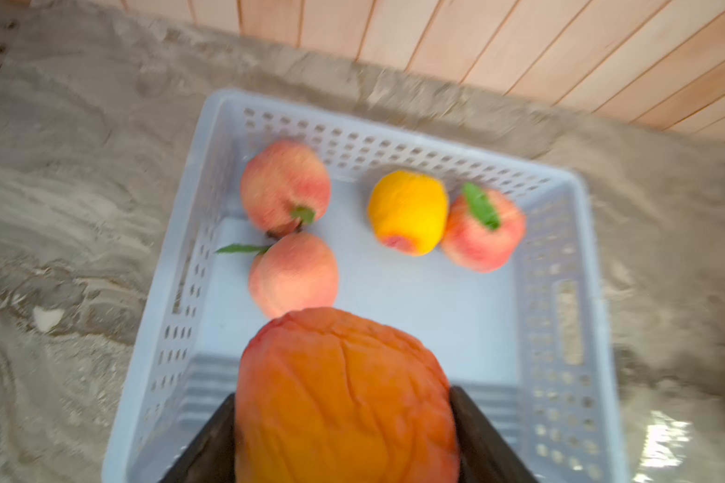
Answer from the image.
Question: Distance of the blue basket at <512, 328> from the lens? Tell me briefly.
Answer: Estimated at 32.2 centimetres.

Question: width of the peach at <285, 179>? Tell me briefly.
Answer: Somewhere near 7.2 centimetres.

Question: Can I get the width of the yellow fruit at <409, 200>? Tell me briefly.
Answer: Roughly 7.0 centimetres.

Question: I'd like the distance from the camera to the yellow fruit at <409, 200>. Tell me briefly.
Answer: Roughly 26.6 centimetres.

